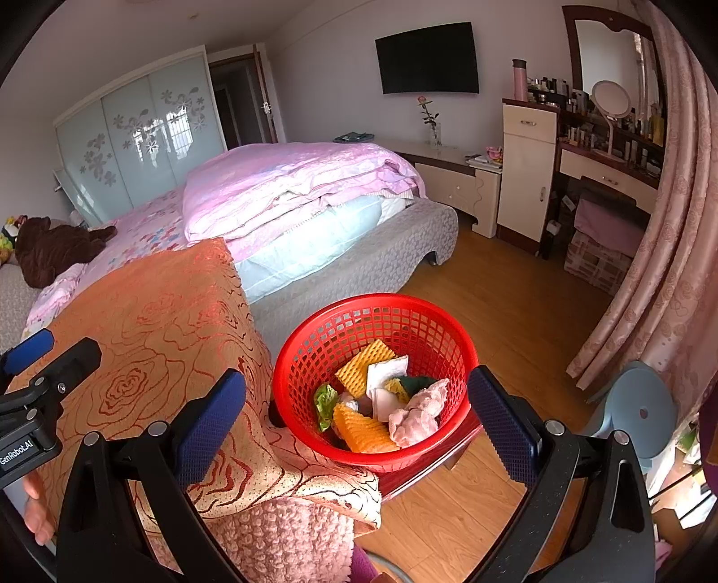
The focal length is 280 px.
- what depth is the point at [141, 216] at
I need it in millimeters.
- 1400 millimeters
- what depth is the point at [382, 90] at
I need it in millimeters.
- 1894 millimeters
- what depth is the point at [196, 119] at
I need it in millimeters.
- 2555 millimeters
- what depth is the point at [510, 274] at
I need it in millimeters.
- 1163 millimeters
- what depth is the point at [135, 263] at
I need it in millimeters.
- 470 millimeters
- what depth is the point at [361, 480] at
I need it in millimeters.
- 246 millimeters
